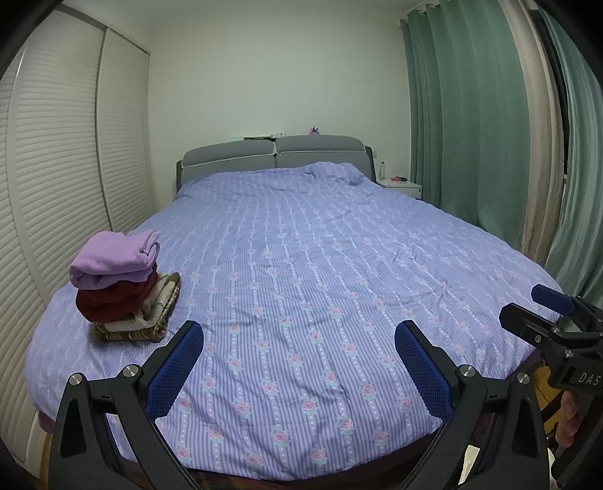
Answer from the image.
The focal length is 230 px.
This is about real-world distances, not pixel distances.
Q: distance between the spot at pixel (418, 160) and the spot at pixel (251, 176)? I'd say 1.69 m.
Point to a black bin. There isn't a black bin in this view.
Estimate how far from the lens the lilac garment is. 0.29 m.
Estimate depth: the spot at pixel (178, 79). It's about 1.51 m away.
